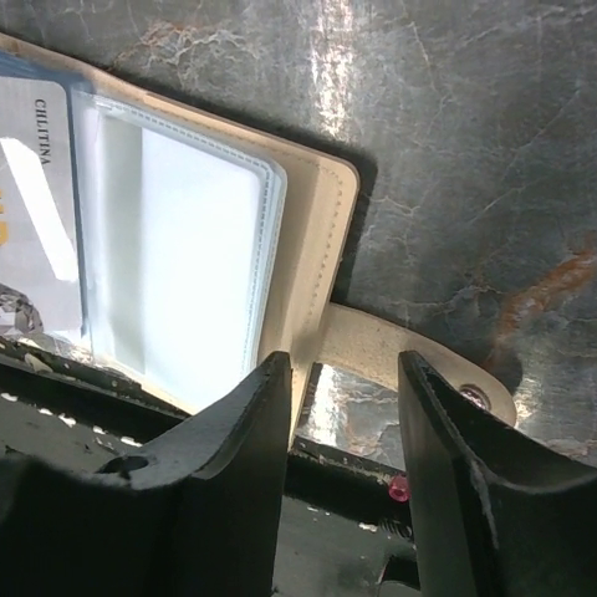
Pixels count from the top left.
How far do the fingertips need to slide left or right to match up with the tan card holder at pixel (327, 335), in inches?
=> left 0.2 in
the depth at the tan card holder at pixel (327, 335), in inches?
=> about 6.2 in
